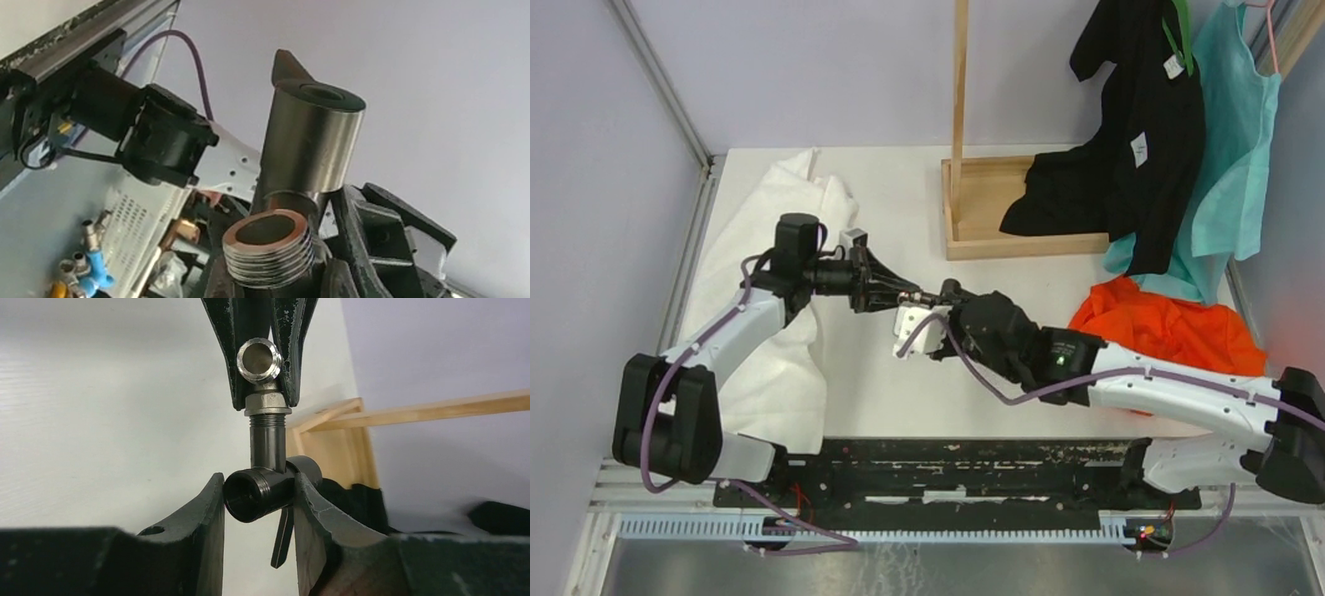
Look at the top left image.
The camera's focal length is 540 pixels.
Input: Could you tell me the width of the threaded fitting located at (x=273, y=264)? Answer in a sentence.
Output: From the image, the width of the threaded fitting located at (x=273, y=264) is estimated at 1.9 cm.
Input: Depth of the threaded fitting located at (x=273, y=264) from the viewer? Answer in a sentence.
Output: The camera is separated from the threaded fitting located at (x=273, y=264) by 11.4 cm.
